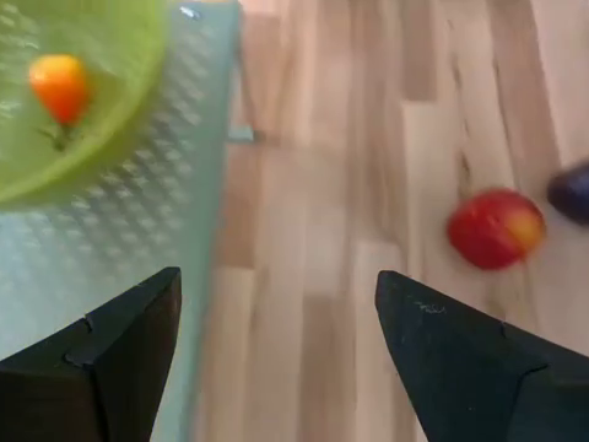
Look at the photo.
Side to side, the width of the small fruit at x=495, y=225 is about 0.059 meters.
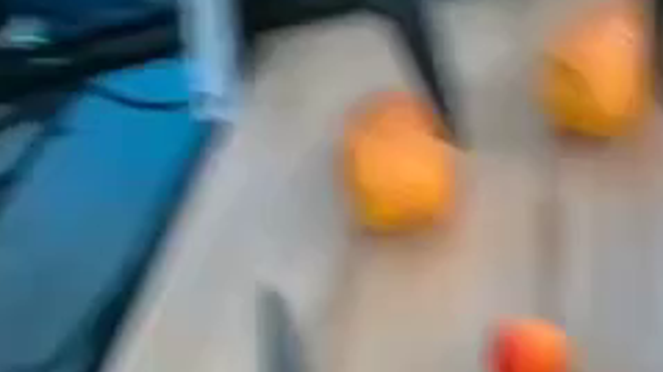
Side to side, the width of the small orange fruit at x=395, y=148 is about 0.054 meters.
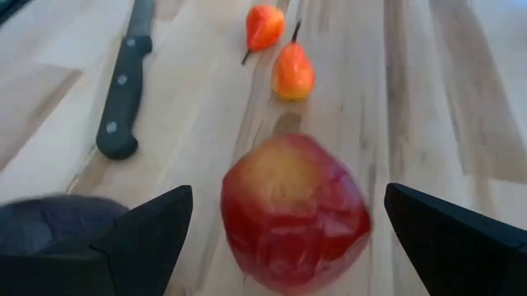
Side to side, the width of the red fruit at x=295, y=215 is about 0.050 meters.
